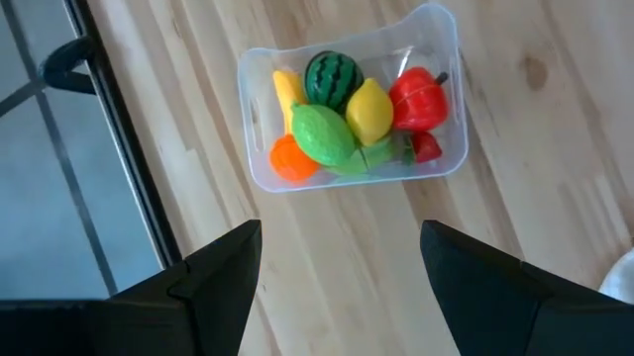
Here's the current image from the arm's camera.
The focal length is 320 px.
Calling sorted(objects, key=lambda o: o.y) on pixel coordinates with y pointing down, which is last, the striped dark green watermelon or the light green toy fruit at (322,133)?
The light green toy fruit
To grab the red fruit at (417,93) from the side while staying clear of the yellow banana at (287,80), approach from its right or left side, camera's view?
Right
An instruction says 'move ___ from the yellow banana to reach the red fruit at (417,93)' in the camera's view. Which word would make it wrong, right or left?
Left
